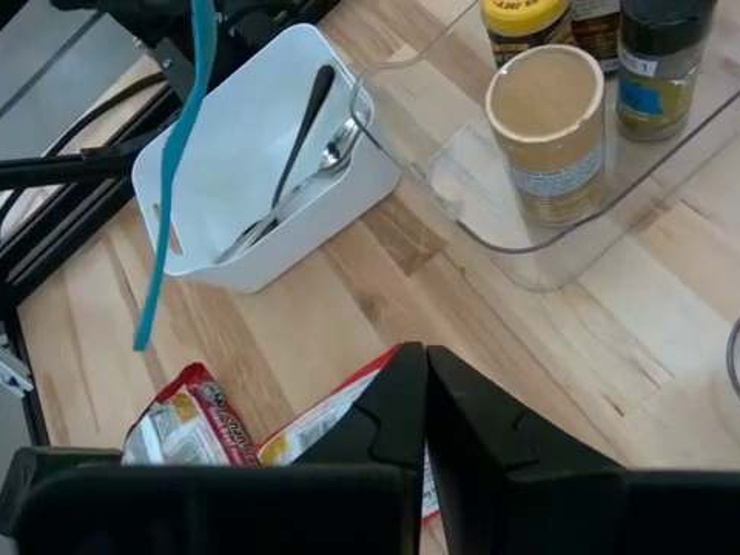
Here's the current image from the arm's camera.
**Question:** What's the 3D distance pixel column 258, row 67 to pixel column 600, row 191? Use inches. Number only.
**Answer:** 11.1

**Question:** From pixel column 501, row 102, how far is pixel column 295, row 90? Use inches. Number only.
**Answer:** 9.1

**Question:** Is pixel column 295, row 90 less than 11 inches out from the lens?
**Answer:** No

**Question:** From where the camera stands, is pixel column 518, row 433 or pixel column 253, row 386 closer?
**Answer:** pixel column 518, row 433

**Question:** Please compute the straight-line distance between pixel column 663, row 90 and pixel column 518, row 433. Use inches. Number only.
**Answer:** 11.6

**Question:** Say which is more distant from the camera: pixel column 258, row 67 or pixel column 663, row 90.
**Answer:** pixel column 258, row 67

